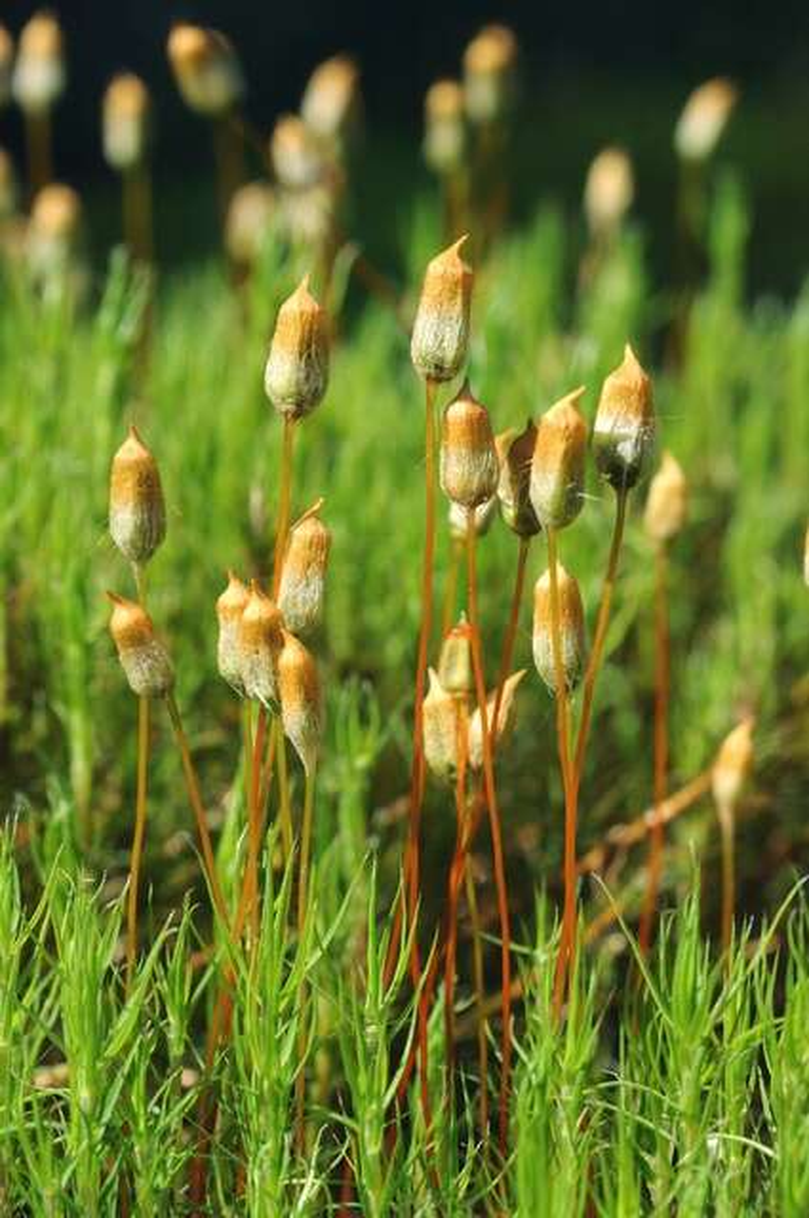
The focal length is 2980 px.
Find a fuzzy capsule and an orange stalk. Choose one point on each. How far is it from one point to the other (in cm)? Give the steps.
Fuzzy capsule: pixel (625, 425), depth ≈ 16.3 cm
Orange stalk: pixel (495, 832), depth ≈ 16.4 cm
Offset in the image plane ≈ 2.3 cm
Depth offset = 16.4 - 16.3 = 0.1 cm
Total distance = sqrt(offset in the image plane^2 + depth offset^2) = sqrt(2.3^2 + 0.1^2) = 2.3 cm
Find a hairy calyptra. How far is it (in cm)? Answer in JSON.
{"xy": [442, 316], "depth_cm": 16.1}
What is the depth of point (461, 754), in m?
0.17
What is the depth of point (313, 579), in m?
0.16
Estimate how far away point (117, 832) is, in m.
0.22
